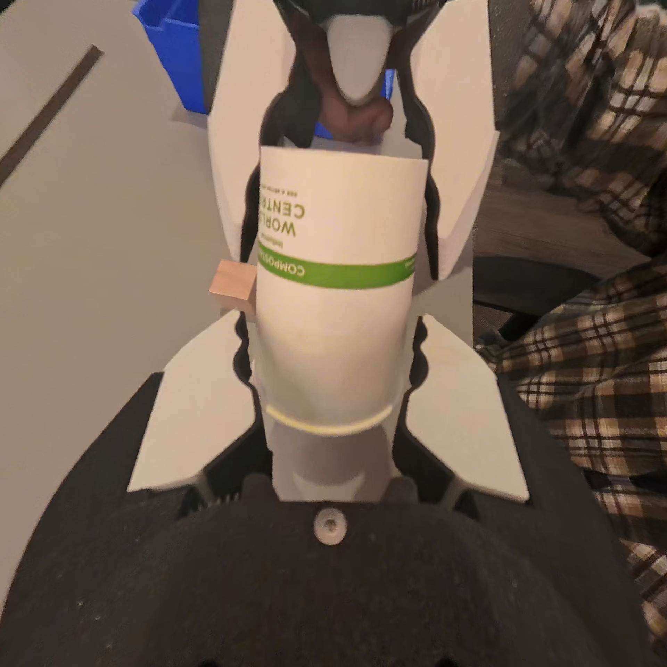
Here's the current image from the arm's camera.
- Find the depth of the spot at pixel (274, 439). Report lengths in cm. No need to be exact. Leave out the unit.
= 26
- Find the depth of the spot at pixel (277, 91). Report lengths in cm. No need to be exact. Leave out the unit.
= 10
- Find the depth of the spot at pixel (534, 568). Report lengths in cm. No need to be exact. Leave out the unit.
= 4
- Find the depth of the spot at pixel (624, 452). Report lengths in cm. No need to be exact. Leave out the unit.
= 26
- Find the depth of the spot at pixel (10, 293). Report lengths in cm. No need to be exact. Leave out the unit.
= 29
